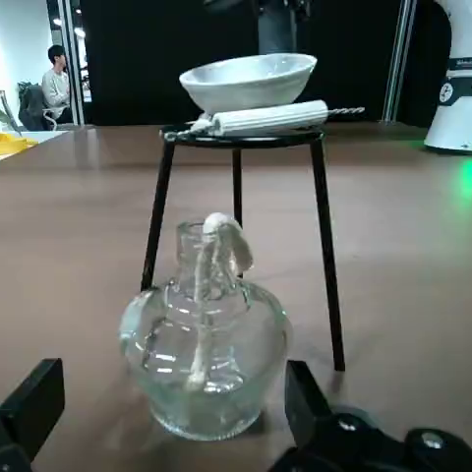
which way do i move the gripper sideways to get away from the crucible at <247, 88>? left
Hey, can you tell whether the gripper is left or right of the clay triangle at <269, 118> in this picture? left
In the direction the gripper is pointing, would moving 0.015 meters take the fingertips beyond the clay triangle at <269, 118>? No
